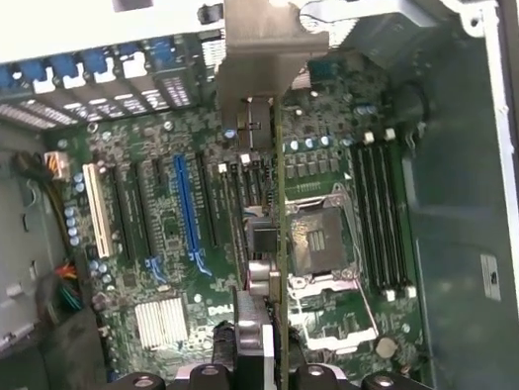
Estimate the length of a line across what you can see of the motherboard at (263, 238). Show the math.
Physical span ≈ 30.7 cm
Edges: (90, 279), (405, 205)
Span in pixels = sqrt((405 - 90)^2 + (279 - 205)^2) = 324 px
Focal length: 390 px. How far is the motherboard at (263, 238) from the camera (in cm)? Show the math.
Depth = focal length * physical span / span in pixels = 390 * 30.7 / 324 = 37.0 cm
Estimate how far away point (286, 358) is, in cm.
11.4
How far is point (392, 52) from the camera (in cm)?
28.8
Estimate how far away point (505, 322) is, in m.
0.24
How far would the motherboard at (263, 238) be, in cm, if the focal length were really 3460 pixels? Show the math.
Depth = focal length * physical span / span in pixels = 3460 * 30.7 / 324 = 327.8 cm
